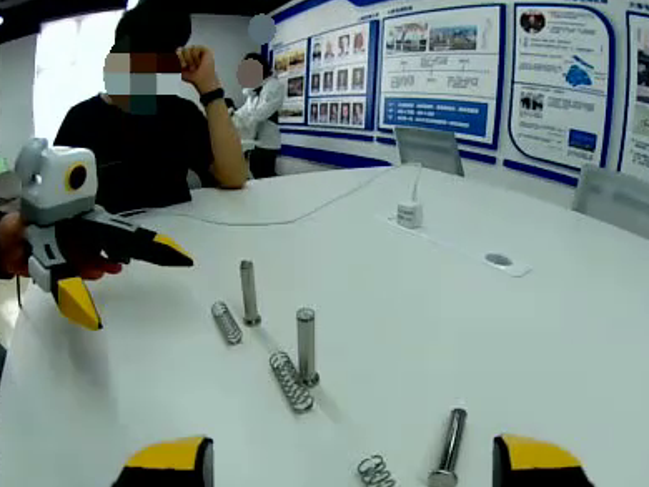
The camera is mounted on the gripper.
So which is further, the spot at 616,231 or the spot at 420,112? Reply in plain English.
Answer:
It would be the spot at 420,112.
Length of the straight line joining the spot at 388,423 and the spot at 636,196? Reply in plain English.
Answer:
Somewhere around 0.92 m.
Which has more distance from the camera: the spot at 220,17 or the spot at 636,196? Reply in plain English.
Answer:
The spot at 220,17 is further.
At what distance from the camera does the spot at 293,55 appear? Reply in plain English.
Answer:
About 3.88 m.
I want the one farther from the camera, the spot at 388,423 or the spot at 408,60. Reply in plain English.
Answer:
The spot at 408,60 is further.
